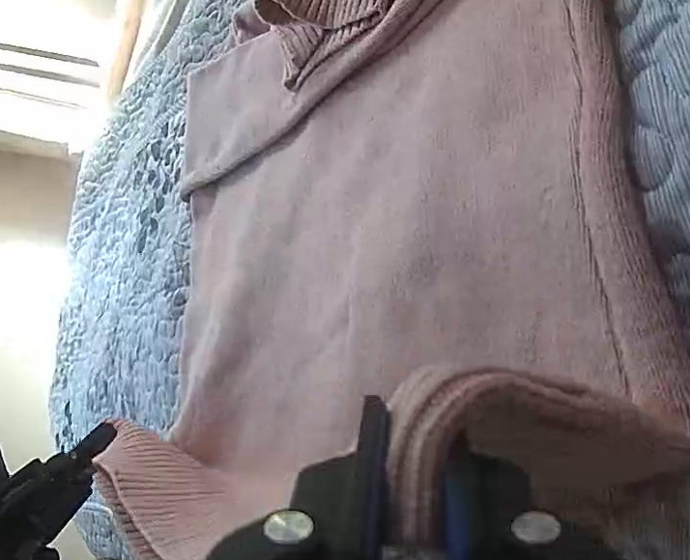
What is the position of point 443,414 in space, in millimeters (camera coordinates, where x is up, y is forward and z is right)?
(-26, 111, 19)

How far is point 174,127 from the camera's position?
2.261ft

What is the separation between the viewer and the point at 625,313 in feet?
0.561

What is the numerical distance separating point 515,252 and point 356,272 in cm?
11.1

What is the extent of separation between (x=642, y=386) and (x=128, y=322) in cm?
61.9

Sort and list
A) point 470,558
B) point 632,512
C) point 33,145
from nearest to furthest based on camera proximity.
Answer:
1. point 470,558
2. point 632,512
3. point 33,145

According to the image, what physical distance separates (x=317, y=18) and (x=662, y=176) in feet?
0.956

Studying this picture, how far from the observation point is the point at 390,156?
31.0 cm

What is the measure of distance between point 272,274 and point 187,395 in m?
0.139

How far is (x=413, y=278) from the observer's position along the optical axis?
10.57 inches

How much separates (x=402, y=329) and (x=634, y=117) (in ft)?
0.463

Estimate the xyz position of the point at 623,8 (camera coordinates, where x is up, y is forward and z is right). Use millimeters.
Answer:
(100, 183, 100)

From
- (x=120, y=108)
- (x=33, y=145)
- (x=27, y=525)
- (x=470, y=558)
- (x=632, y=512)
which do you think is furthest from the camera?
(x=33, y=145)

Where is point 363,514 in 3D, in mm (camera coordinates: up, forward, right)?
(-35, 85, 2)

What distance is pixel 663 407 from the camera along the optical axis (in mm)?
156

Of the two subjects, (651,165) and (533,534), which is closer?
(533,534)

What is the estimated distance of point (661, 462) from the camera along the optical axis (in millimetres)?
150

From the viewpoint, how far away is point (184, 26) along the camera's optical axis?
723 millimetres

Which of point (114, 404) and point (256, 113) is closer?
point (256, 113)

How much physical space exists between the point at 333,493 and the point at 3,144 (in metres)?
1.725

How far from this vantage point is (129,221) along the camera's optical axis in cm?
79.3

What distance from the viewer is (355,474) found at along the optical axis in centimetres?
9.5

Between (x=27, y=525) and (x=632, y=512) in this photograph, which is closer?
(x=632, y=512)
